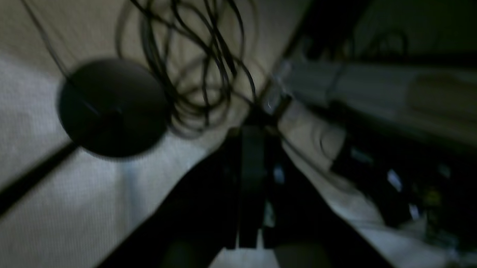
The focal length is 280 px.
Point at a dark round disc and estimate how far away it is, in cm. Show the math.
Position in the image: (114, 109)
Endpoints: (112, 57), (112, 157)
Size in the image = 157 - 57 = 100 px
True size ≈ 23.9 cm
Distance = focal length · true size / size in the image = 280 · 23.9 / 100 = 66.9 cm
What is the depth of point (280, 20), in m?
0.721
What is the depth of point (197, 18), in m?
0.681
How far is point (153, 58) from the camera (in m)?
0.689
